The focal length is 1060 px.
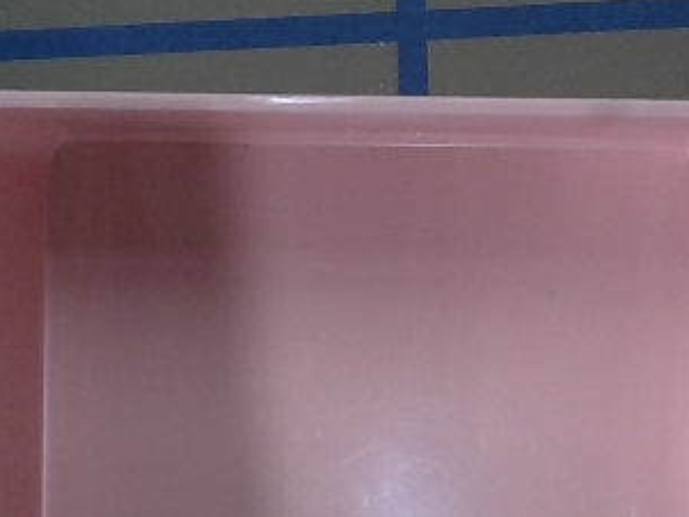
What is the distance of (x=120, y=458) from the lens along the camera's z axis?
0.36 m

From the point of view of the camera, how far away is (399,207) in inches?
13.76

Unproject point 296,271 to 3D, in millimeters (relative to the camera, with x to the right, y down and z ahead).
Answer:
(-16, 4, 353)

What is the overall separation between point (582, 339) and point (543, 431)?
33 millimetres

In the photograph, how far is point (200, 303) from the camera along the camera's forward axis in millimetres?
356

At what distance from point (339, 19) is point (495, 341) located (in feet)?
0.39

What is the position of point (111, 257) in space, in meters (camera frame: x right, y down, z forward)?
(-0.078, -0.001, 0.355)

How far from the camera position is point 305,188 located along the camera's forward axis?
0.35 metres

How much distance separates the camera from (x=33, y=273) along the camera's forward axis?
0.35 metres

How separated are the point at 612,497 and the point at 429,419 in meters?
0.07

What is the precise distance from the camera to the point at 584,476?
14.03 inches

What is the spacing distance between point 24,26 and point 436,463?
0.657 feet

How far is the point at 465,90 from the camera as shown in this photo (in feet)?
1.14

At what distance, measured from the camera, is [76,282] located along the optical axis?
1.169 feet

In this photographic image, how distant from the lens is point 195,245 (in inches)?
13.92

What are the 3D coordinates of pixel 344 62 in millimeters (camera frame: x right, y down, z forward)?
(0, -65, 348)
